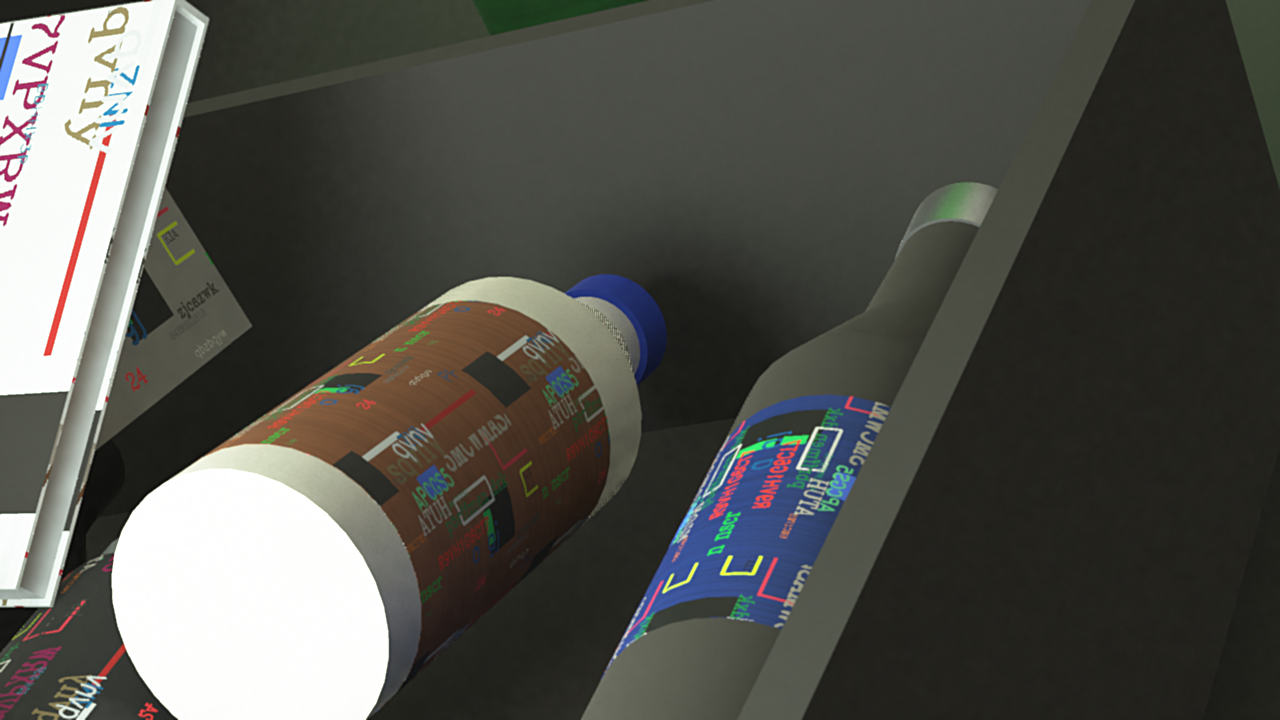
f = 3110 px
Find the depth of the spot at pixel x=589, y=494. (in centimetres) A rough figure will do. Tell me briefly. Estimated at 71 centimetres.
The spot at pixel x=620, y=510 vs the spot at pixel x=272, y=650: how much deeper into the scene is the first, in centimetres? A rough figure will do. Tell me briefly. Approximately 18 centimetres.
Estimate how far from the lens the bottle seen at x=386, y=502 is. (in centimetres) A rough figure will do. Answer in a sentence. It's about 63 centimetres away.
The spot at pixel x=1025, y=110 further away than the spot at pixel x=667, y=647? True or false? True.
